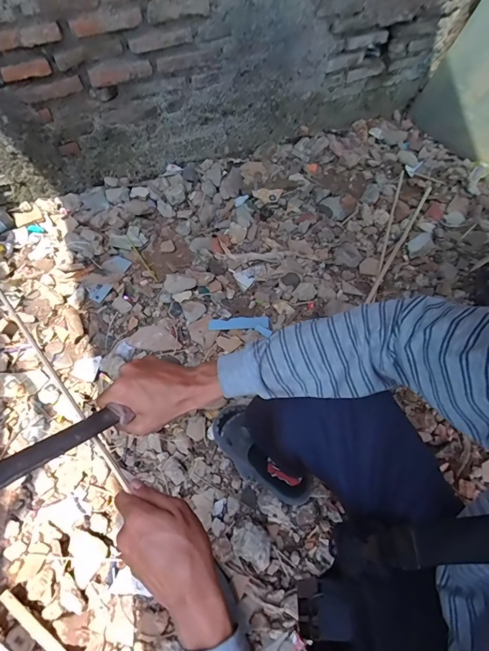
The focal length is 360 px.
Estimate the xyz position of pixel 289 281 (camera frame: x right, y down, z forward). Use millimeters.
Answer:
(164, -160, 1308)

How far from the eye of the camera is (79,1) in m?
1.097

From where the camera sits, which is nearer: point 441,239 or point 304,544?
point 304,544

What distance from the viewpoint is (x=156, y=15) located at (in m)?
1.201

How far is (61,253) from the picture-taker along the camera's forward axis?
52.09 inches

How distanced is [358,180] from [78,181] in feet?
4.106

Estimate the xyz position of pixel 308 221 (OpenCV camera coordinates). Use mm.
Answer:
(261, -426, 1470)

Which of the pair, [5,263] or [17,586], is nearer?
[17,586]

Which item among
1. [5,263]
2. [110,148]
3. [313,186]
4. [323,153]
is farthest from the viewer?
[323,153]

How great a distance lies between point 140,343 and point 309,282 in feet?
2.063

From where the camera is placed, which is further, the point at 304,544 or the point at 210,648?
the point at 304,544

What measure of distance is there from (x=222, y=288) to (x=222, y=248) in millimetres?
177

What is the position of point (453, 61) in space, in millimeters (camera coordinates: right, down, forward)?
(1025, -1293, 1752)

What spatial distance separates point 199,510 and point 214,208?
1.170m

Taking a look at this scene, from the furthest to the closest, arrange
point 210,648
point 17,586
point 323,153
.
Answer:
point 323,153 > point 17,586 > point 210,648

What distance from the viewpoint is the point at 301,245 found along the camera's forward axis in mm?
1429

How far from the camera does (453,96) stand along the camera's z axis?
79.83 inches

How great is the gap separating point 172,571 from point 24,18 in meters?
1.486

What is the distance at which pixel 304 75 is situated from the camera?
5.396 feet

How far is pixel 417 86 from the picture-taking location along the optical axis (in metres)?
1.938

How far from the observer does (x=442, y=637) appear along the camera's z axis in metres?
0.411

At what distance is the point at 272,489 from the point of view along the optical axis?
893mm

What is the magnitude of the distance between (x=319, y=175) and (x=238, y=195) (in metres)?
0.439
